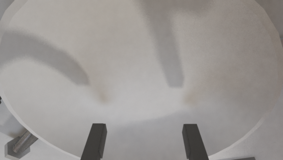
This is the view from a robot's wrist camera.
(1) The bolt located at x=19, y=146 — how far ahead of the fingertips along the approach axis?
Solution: 0.5 inches along the approach axis.
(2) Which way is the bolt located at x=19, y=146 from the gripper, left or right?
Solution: Should be left.
